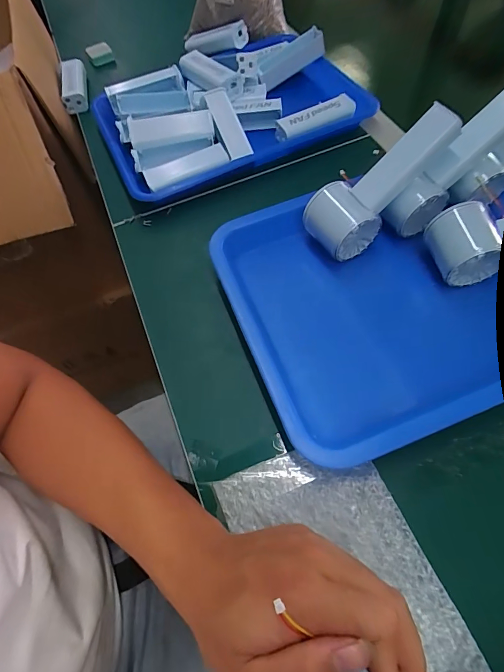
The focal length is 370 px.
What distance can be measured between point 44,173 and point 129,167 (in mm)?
105

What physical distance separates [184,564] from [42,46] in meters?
0.761

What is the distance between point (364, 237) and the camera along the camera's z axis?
0.357 metres

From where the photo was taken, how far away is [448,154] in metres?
0.333

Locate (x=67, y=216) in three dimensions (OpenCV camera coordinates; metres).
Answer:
(-0.239, -0.154, 0.472)

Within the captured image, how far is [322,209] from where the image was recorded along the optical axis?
0.354 meters

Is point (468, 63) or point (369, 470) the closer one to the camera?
point (369, 470)

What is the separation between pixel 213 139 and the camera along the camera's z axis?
0.447m

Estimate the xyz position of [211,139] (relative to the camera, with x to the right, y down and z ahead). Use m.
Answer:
(-0.050, -0.238, 0.442)

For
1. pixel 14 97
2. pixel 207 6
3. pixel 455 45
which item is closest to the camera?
pixel 14 97

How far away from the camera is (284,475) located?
287 millimetres

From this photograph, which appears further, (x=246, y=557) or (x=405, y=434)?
(x=405, y=434)

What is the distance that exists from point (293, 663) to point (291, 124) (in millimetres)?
508

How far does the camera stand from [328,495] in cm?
27.5

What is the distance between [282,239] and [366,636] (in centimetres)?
33.1

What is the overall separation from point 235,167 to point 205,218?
0.073 metres

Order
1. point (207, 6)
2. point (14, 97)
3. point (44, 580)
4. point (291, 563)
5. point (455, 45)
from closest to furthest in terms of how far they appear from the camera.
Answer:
point (291, 563) < point (44, 580) < point (14, 97) < point (207, 6) < point (455, 45)

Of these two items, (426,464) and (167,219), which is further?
(167,219)

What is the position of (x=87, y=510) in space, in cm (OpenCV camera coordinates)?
(-12.1, 12.9, 26.9)

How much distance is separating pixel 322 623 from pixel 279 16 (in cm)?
74.7

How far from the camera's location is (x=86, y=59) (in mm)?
616

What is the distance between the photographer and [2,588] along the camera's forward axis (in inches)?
8.95

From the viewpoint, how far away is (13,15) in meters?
0.524
